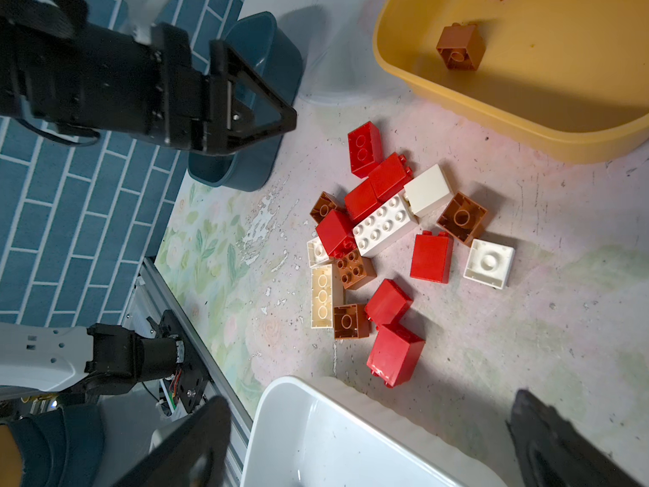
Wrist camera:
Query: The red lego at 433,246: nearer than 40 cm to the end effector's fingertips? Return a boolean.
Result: true
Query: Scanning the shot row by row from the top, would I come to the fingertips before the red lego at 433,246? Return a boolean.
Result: false
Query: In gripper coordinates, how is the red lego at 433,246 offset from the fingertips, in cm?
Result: 6 cm right / 3 cm down / 17 cm forward
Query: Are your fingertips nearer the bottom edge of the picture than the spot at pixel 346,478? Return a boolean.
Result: false
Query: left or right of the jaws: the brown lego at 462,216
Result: right
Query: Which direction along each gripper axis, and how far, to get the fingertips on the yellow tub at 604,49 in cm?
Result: 19 cm right / 11 cm up / 20 cm forward
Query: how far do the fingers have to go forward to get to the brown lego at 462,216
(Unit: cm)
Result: 17 cm
